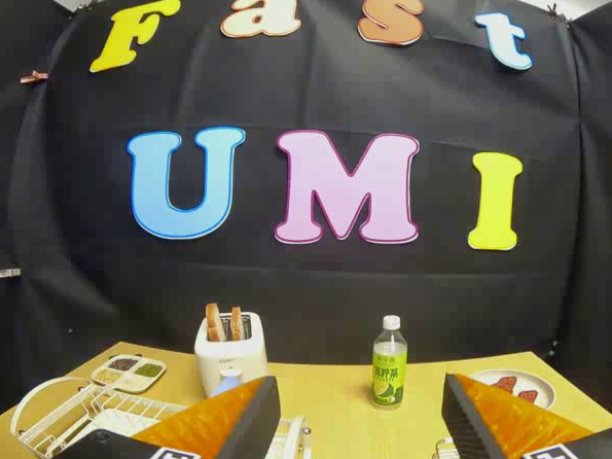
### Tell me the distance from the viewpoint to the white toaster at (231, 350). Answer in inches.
19.6in

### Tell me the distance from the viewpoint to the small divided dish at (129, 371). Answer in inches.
24.0in

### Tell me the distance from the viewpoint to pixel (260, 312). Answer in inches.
31.1in

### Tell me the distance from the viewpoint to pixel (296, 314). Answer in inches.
31.0in

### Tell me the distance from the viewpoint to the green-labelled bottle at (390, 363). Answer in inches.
19.9in

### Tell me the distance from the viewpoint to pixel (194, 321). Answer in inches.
31.3in

